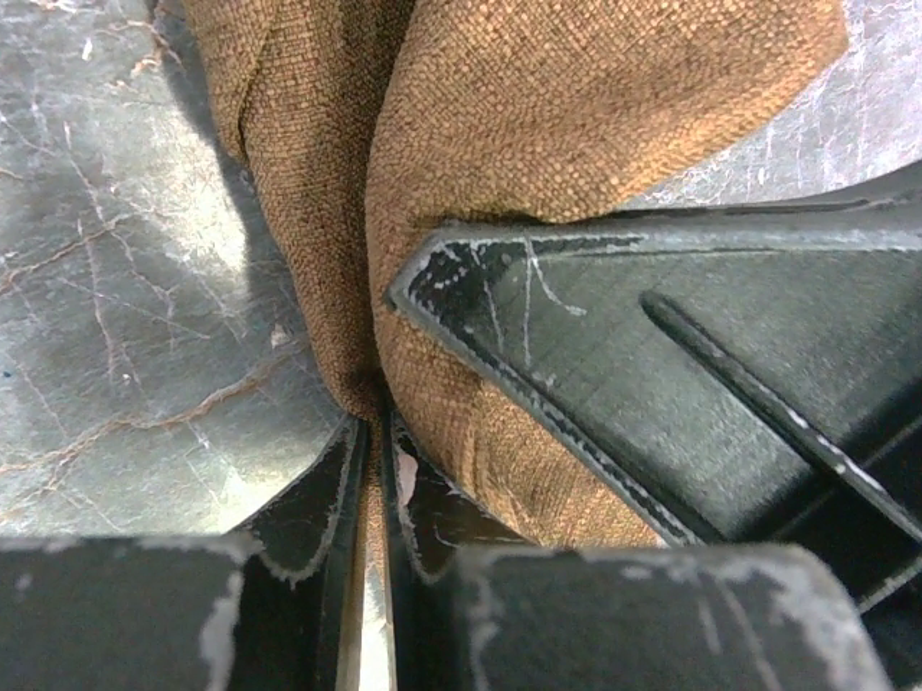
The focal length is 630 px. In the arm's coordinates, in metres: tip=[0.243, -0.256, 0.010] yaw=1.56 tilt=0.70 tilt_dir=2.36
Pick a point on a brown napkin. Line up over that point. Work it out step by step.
Brown napkin: pixel (409, 114)
Where the gripper would land: (363, 418)
Error right in the image: about -0.008 m (measured in the arm's xy plane; from this camera angle, the point appears right of the landing spot)
Error up in the image: about 0.071 m
Image right, in the arm's axes = (cos(yaw), sin(yaw)) = (cos(1.56), sin(1.56)) = (0.011, 1.000)
Image up, in the arm's axes = (-sin(yaw), cos(yaw)) = (-1.000, 0.011)
Move = error right * image right + error up * image up = -0.008 * (0.011, 1.000) + 0.071 * (-1.000, 0.011) = (-0.071, -0.007) m
Goal = tip + move = (0.243, -0.256) + (-0.071, -0.007) = (0.172, -0.263) m
Length of the move = sqrt((-0.071)^2 + (-0.007)^2) = 0.071 m
Lined up before moving (within 0.02 m)? 0.071 >= 0.02, so no
